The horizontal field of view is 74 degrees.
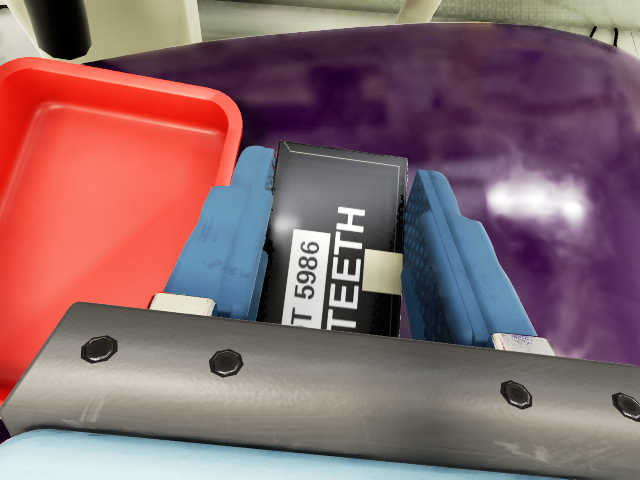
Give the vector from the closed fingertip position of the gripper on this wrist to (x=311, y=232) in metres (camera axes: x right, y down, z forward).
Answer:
(-0.010, 0.014, -0.006)

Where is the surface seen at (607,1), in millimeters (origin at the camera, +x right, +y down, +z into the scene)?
(675, -560, 997)

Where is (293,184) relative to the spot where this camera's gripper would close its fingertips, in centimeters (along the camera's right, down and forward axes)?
(-1.7, -0.3, -0.1)

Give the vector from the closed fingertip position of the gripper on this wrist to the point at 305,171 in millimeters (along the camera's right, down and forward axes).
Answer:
(-12, -8, 1)

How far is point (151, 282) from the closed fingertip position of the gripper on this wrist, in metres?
0.180

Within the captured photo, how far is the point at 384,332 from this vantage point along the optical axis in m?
0.139

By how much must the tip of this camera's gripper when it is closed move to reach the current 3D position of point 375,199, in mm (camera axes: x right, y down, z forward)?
(13, 2, 0)

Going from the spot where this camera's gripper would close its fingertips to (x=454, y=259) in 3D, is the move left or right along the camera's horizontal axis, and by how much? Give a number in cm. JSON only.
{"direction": "right", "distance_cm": 2.6}

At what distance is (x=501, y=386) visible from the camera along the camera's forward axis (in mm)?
64

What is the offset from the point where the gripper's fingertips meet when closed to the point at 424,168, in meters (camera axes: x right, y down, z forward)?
(0.069, -0.035, 0.157)

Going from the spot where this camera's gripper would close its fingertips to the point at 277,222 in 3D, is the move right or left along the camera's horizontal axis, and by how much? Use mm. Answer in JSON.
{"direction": "left", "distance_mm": 22}

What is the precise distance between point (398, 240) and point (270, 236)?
45 mm

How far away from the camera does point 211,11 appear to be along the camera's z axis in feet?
2.956

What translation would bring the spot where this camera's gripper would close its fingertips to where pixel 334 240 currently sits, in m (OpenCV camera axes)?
(-0.002, 0.017, -0.006)

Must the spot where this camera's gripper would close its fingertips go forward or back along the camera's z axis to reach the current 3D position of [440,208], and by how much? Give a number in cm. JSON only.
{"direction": "back", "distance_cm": 2.7}

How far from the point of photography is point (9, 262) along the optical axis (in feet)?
0.905

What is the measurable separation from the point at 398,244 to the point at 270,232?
45mm

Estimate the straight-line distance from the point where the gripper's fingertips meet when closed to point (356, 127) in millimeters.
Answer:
179

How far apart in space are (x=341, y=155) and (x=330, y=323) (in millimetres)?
61

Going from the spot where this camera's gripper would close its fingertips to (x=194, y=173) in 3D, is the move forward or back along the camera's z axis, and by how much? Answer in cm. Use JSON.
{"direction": "forward", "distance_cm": 14.9}
